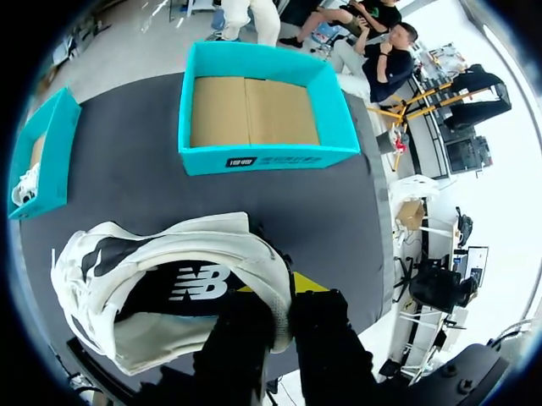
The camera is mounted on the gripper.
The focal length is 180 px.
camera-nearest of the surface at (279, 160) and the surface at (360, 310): the surface at (279, 160)
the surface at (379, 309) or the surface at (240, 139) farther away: the surface at (379, 309)
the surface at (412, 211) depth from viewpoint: 171.6 centimetres
